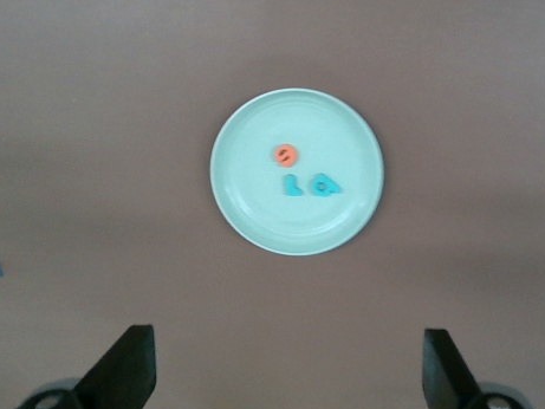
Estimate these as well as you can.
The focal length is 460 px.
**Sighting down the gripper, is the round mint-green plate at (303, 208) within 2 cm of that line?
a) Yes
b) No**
b

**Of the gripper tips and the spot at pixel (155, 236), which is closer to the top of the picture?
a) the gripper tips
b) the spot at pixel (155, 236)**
b

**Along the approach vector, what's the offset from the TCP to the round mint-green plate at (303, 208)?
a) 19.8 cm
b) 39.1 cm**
b

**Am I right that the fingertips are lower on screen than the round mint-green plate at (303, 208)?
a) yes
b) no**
a

